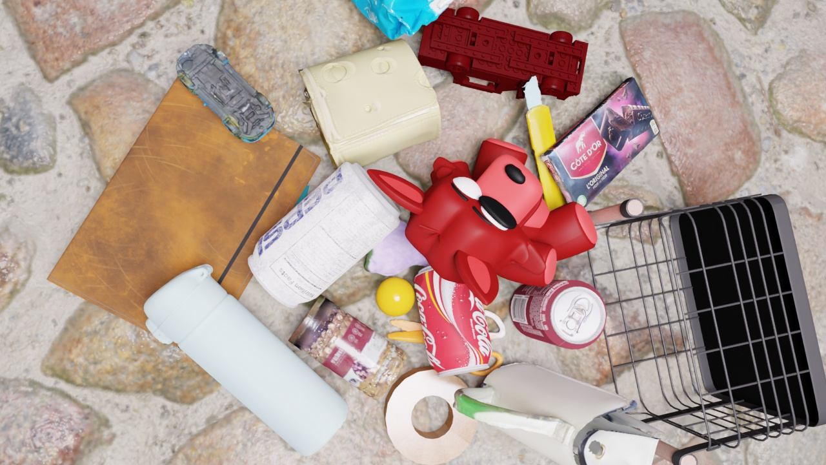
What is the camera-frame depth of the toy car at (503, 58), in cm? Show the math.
Edge pixels: (421, 36), (582, 78)
Real span across the line of sight ≈ 17.5 cm
Span in pixels = sqrt((582 - 421)^2 + (78 - 36)^2) = 166 px
Focal length ≈ 590 px
Depth = focal length * real span / span in pixels = 590 * 17.5 / 166 = 62.2 cm
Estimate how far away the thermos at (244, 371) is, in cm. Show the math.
Edge pixels: (163, 285), (324, 446)
Real span across the line of sight ≈ 21.3 cm
Span in pixels = sqrt((324 - 163)^2 + (446 - 285)^2) = 228 px
Depth = focal length * real span / span in pixels = 590 * 21.3 / 228 = 55.1 cm
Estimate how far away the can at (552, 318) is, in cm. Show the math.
Edge pixels: (509, 313), (606, 313)
Real span across the line of sight ≈ 9.5 cm
Span in pixels = 606 - 509 = 97 px
Depth = focal length * real span / span in pixels = 590 * 9.5 / 97 = 57.8 cm
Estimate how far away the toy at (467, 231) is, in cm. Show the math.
Edge pixels: (368, 171), (595, 241)
Real span across the line of sight ≈ 21.9 cm
Span in pixels = sqrt((595 - 368)^2 + (241 - 171)^2) = 238 px
Depth = focal length * real span / span in pixels = 590 * 21.9 / 238 = 54.3 cm
